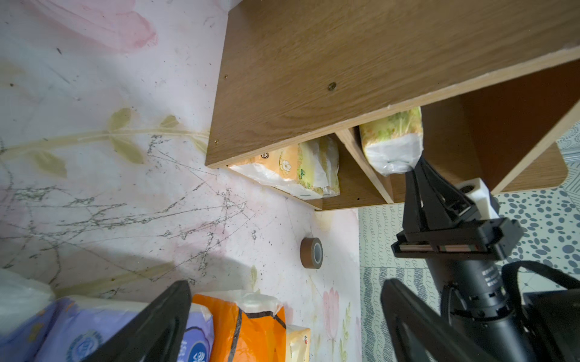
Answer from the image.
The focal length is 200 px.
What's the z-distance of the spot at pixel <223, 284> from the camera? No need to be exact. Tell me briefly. Close to 0.25 m.
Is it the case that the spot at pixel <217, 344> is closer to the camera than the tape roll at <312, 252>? yes
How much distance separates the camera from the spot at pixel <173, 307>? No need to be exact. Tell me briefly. About 0.08 m.
